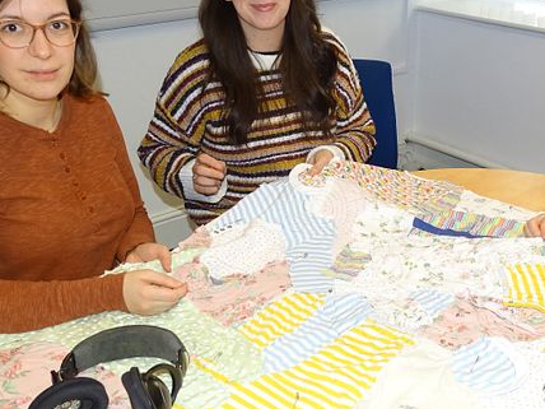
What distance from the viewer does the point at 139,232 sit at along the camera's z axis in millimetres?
1654

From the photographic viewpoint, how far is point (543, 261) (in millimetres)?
1270

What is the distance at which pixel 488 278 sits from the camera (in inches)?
49.6

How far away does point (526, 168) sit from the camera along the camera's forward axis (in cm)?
347

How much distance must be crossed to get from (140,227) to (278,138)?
520 mm

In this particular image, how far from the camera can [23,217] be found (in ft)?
4.78

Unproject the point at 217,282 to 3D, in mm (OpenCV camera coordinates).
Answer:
(-107, 152, 1347)

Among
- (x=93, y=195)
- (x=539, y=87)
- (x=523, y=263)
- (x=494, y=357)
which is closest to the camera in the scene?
(x=494, y=357)

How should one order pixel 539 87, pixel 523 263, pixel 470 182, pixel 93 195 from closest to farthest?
pixel 523 263
pixel 93 195
pixel 470 182
pixel 539 87

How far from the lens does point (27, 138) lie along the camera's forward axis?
4.75 feet

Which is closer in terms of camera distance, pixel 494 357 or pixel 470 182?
pixel 494 357

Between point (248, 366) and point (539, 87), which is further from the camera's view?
point (539, 87)

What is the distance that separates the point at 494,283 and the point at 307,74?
94cm

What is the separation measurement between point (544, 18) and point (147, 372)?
9.73 feet

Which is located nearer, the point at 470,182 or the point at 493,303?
the point at 493,303

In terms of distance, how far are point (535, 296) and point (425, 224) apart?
0.37 metres

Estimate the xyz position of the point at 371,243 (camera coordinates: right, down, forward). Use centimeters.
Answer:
(21, 8, 143)

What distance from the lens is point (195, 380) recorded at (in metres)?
1.09

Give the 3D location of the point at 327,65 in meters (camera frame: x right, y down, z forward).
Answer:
(0.17, -0.42, 2.04)

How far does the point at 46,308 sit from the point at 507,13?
117 inches

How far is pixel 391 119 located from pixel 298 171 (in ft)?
2.81

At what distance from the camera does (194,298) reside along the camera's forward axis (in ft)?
4.28

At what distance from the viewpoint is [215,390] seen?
1065 millimetres
